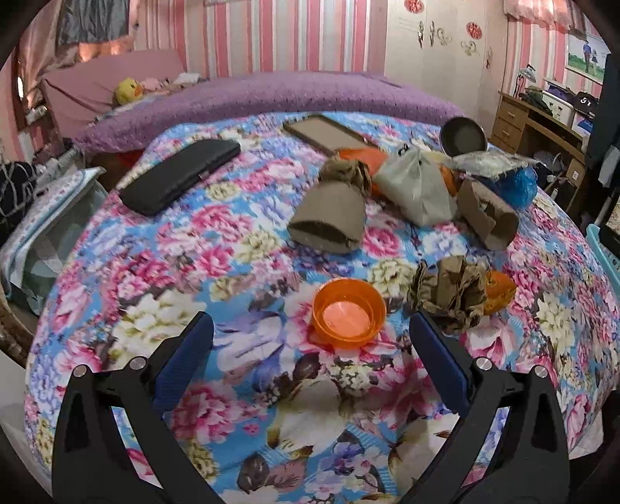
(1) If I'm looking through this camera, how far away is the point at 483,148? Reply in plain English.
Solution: The estimated depth of the point at 483,148 from the camera is 26.1 cm.
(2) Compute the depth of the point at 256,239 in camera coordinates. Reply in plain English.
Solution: Looking through the camera, the point at 256,239 is about 17.6 cm away.
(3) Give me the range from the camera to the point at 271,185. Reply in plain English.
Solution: From the lens, the point at 271,185 is about 22.8 cm away.
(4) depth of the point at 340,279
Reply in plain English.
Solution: The point at 340,279 lies at roughly 13.6 cm from the camera.
